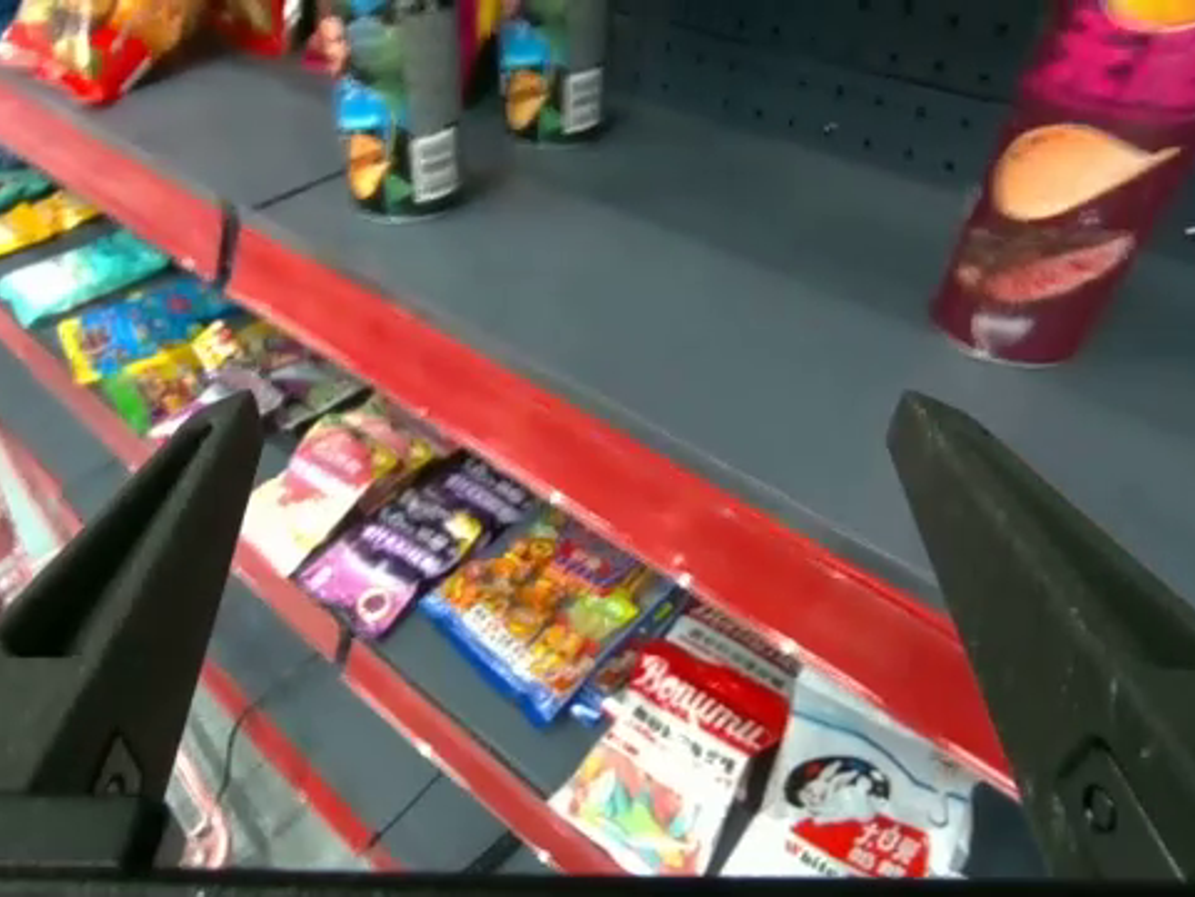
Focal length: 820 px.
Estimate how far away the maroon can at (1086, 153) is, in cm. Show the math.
Physical span ≈ 6.1 cm
Edges: (1016, 111), (1165, 201)
Span in the image = sqrt((1165 - 1016)^2 + (201 - 111)^2) = 174 px
Depth = focal length * physical span / span in the image = 820 * 6.1 / 174 = 28.7 cm
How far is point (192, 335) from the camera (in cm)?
105.6
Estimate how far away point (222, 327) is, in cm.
105.3
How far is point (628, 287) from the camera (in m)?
0.40
